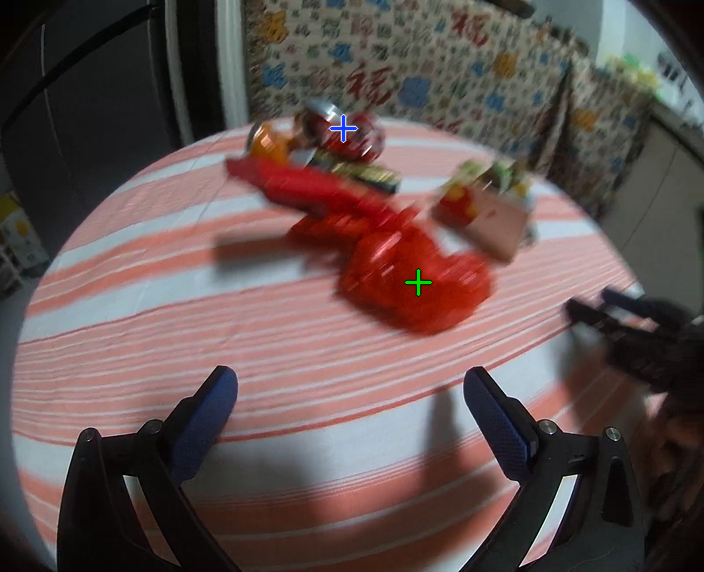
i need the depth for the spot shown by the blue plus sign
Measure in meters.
Approx. 0.198 m
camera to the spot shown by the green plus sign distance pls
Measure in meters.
Approx. 0.131 m
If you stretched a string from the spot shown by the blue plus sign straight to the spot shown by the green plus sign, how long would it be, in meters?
Approx. 0.152 m
